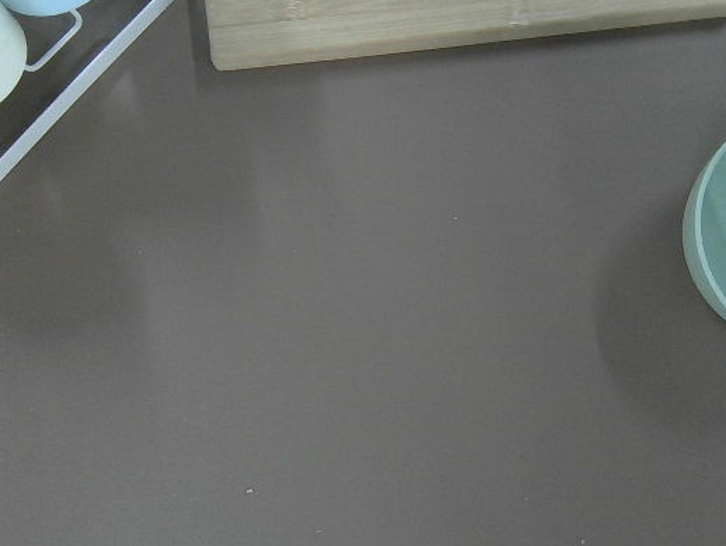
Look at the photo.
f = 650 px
Measure the straight-line distance from the surface at (194, 539) to the surface at (306, 438). Reply in plain English.
The distance from the surface at (194, 539) to the surface at (306, 438) is 8.5cm.
Find the real distance, not the image one, between the surface at (701, 97) and the surface at (646, 170). Reply in plain English.
From the surface at (701, 97) to the surface at (646, 170) it is 6.0cm.
Distance of the surface at (226, 79) from the lens? Reply in plain English.
The estimated depth of the surface at (226, 79) from the camera is 40.2cm.
Depth estimate for the surface at (701, 97), please. Reply in plain English.
From where the picture was taken, the surface at (701, 97) is about 40.1cm away.
At what distance from the camera does the surface at (306, 438) appear? Reply in plain English.
From the lens, the surface at (306, 438) is about 38.1cm away.
Less than 30cm from the camera: is that where the surface at (464, 397) is? Answer yes or no.
no
